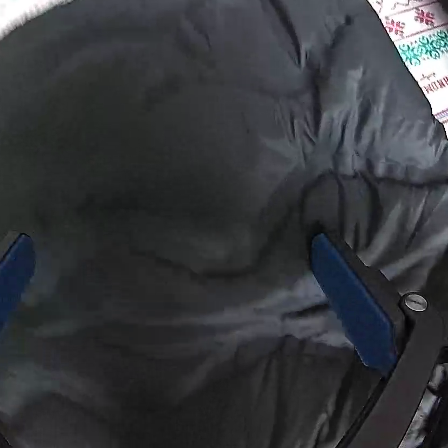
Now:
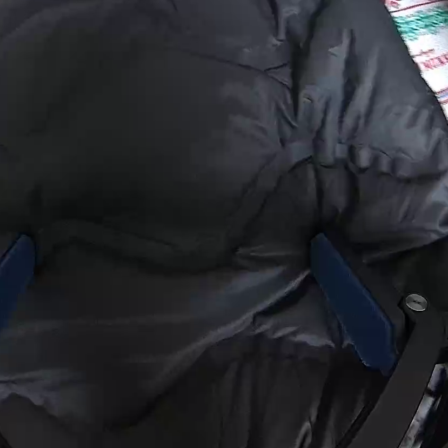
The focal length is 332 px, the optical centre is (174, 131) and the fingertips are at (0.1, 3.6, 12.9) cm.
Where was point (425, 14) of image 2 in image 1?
[427, 40]
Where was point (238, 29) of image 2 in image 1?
[264, 61]
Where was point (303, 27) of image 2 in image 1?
[322, 56]
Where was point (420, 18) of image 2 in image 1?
[422, 44]
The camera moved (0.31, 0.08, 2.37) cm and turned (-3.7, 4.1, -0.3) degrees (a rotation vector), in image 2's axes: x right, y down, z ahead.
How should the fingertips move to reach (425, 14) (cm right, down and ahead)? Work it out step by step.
In image 1: (427, 40)
Lens distortion: large, but it has little effect on this depth
Corrected for the turn = (427, 40) rotated by (3.7, -4.1, 0.3) degrees = (396, 23)
Parallax in x = 396 − 425 = -29 px
Pixels from centre = 396 − 174 = 222 px
Depth = (focal length × move right − pixels from centre × move ahead) ÷ parallax = (332 × 0.31 − 222 × 2.37) ÷ (-29) = (102.92 − 526.14) ÷ (-29) = -423.22 ÷ (-29) = 14.6 cm
Right of the camera ≈ 15.0 cm
Down from the camera ≈ -7.0 cm
Offset = (right, down, depth) − fingertips = (15.0, -7.0, 14.6) − (0.1, 3.6, 12.9) = (14.9, -10.6, 1.7) cm
Between the fingers? no
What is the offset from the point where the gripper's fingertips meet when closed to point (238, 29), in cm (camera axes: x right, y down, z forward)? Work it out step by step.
In image 1: (264, 61)
Lens distortion: too large to triangulate
Depth ≈ 14.2 cm
Right of the camera ≈ 2.9 cm
Down from the camera ≈ -4.6 cm
Offset = (right, down, depth) − fingertips = (2.9, -4.6, 14.2) − (0.1, 3.6, 12.9) = (2.8, -8.2, 1.3) cm
Between the fingers? no
